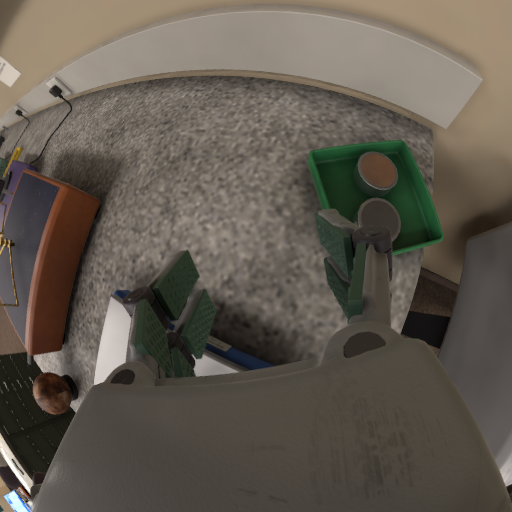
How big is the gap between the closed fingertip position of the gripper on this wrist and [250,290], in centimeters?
12.7

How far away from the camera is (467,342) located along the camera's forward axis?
0.799ft

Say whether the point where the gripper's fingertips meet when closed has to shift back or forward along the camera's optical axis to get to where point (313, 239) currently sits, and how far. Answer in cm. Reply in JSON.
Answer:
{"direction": "forward", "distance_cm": 12.1}

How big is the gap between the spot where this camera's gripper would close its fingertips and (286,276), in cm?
12.4

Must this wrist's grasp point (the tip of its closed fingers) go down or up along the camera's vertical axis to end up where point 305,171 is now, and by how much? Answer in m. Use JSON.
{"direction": "up", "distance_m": 0.120}

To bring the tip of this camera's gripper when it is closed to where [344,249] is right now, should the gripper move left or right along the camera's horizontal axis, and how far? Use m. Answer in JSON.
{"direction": "right", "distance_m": 0.033}

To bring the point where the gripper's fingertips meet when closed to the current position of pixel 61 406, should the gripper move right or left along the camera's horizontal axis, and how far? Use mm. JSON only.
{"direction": "left", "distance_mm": 347}

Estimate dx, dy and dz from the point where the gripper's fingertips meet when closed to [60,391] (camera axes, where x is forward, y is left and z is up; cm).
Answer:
(10.0, 34.8, -22.8)

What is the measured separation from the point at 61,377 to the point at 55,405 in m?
0.063

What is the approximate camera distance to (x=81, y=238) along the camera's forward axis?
286mm

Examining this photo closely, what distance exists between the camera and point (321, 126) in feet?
0.886

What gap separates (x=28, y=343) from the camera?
20.7 centimetres

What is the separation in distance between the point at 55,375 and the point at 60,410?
0.068 m

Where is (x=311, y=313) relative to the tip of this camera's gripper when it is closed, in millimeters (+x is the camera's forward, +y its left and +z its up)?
(109, -59, -52)

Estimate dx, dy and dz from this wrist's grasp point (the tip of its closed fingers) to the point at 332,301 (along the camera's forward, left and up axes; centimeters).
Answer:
(10.7, -8.3, -3.9)

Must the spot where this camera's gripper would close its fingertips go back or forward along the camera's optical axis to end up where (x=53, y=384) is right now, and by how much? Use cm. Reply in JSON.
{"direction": "forward", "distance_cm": 9.6}

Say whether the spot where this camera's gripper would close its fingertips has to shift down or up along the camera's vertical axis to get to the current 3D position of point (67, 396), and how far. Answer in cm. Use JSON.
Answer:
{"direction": "down", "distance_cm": 24.3}

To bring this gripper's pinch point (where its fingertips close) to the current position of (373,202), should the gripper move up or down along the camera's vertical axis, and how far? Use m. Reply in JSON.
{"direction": "up", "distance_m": 0.071}

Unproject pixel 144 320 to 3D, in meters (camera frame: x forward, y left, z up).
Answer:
(0.071, 0.040, -0.023)

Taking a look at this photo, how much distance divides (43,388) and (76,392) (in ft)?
0.254
